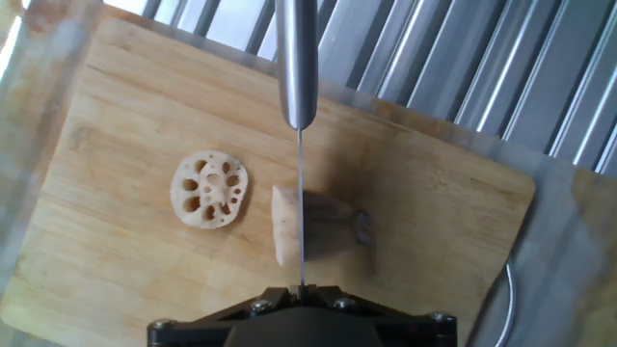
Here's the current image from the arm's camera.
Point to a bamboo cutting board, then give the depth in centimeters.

(115, 115), 31.2cm

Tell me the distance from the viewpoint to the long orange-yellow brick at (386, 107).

There isn't a long orange-yellow brick in this view.

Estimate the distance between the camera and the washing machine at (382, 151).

I don't see any washing machine in this image.

